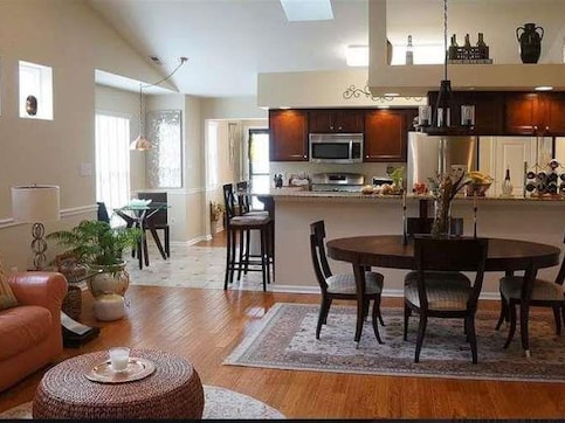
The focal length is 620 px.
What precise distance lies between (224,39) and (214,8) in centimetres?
76

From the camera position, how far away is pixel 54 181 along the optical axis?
5819mm

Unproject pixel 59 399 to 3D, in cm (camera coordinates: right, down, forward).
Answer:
(-85, 72, 237)

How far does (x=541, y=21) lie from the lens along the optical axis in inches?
240

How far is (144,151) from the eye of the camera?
934 cm

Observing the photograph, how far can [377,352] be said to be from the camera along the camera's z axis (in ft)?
13.6

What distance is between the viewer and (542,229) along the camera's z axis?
219 inches

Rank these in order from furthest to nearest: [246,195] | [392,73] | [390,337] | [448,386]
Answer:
[246,195] → [392,73] → [390,337] → [448,386]

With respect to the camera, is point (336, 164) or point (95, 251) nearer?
point (95, 251)

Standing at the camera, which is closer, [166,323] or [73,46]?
[166,323]

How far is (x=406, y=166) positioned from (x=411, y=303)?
4.27 metres

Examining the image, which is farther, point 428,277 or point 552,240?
point 552,240

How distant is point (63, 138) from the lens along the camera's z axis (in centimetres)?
599

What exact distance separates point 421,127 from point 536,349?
1.73 meters

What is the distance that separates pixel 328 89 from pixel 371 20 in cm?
255

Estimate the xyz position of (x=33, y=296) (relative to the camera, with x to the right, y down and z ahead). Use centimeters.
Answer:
(-155, 53, 386)

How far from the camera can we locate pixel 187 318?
5.14m

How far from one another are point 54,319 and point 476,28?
492 centimetres

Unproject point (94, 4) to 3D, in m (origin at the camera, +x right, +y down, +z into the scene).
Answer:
(-1.95, -2.15, 6.44)

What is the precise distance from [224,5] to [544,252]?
4.07 meters

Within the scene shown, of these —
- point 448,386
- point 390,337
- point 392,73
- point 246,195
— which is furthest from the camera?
point 246,195

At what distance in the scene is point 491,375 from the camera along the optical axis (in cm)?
370

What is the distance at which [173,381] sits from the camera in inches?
101
